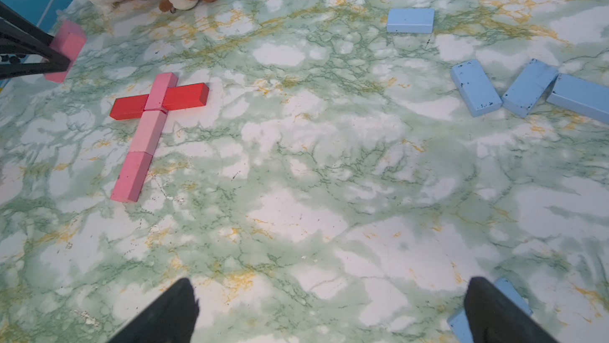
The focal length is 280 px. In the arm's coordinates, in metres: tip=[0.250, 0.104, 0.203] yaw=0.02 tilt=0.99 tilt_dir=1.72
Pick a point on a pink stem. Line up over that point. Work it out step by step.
Pink stem: at (144, 138)
Where the gripper would land: (362, 299)
Error right in the picture ≈ -0.285 m
Error up in the picture ≈ 0.177 m
Picture right, in the arm's axes = (cos(yaw), sin(yaw)) = (cos(0.02), sin(0.02)) = (1.000, 0.020)
Picture up, in the arm's axes = (-sin(yaw), cos(yaw)) = (-0.020, 1.000)
Move = error right × picture right + error up × picture up = -0.285 × (1.000, 0.020) + 0.177 × (-0.020, 1.000) = (-0.289, 0.171) m
Target = tip + move = (0.250, 0.104) + (-0.289, 0.171) = (-0.039, 0.275) m
Distance to move = √((-0.289)² + 0.171²) = 0.336 m
Already lined up (within 0.02 m)? 0.336 ≥ 0.02, so no
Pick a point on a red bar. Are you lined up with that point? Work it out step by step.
Red bar: at (184, 95)
Where the gripper would land: (362, 299)
Error right in the picture ≈ -0.238 m
Error up in the picture ≈ 0.236 m
Picture right, in the arm's axes = (cos(yaw), sin(yaw)) = (cos(0.02), sin(0.02)) = (1.000, 0.020)
Picture up, in the arm's axes = (-sin(yaw), cos(yaw)) = (-0.020, 1.000)
Move = error right × picture right + error up × picture up = -0.238 × (1.000, 0.020) + 0.236 × (-0.020, 1.000) = (-0.243, 0.231) m
Target = tip + move = (0.250, 0.104) + (-0.243, 0.231) = (0.007, 0.335) m
Distance to move = √((-0.243)² + 0.231²) = 0.335 m
Lined up (within 0.02 m)? 0.335 ≥ 0.02, so no
